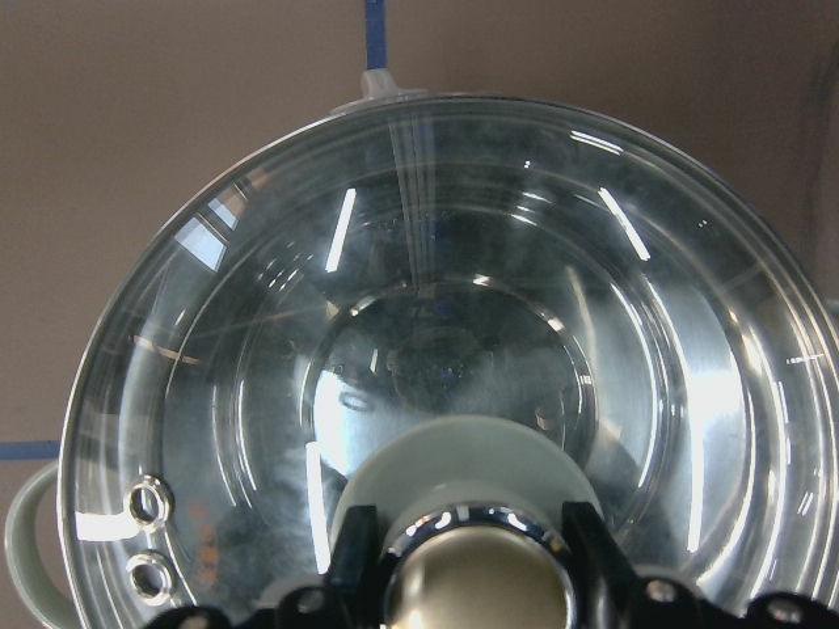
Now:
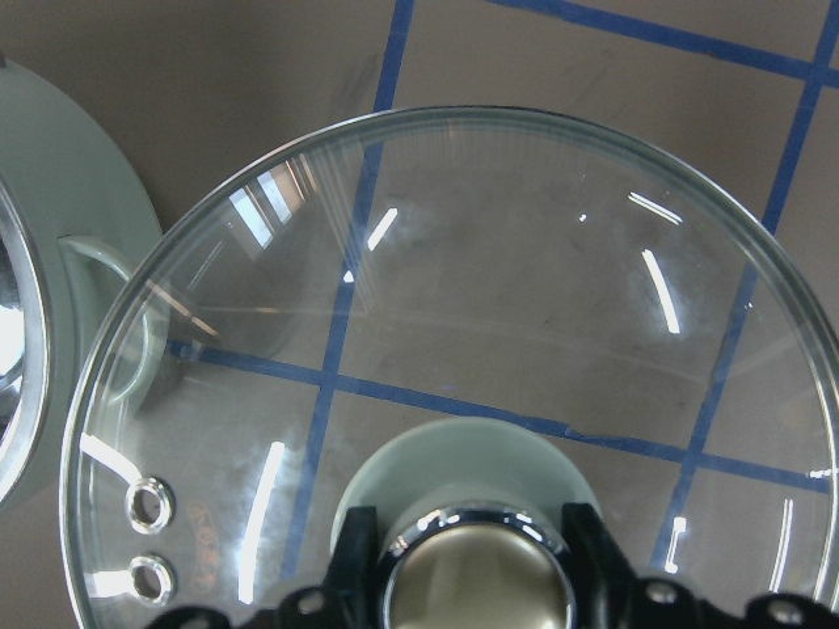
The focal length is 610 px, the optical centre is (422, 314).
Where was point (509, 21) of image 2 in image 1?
out of view
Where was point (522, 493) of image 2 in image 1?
moved
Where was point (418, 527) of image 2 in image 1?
moved
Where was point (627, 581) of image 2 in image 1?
on the gripper
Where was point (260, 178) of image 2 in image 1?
moved
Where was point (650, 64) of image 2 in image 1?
out of view
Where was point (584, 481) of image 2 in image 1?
moved
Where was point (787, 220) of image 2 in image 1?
out of view
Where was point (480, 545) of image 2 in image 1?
moved
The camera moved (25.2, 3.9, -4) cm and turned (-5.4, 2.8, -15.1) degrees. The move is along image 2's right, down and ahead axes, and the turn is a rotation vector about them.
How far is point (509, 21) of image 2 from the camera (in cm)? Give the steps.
Same point in image 1: out of view, so can't triangulate
Depth by eye ≈ 33.8 cm
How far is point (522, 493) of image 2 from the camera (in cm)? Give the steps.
Same point in image 1: it moved, so can't triangulate
Depth by eye ≈ 15.1 cm
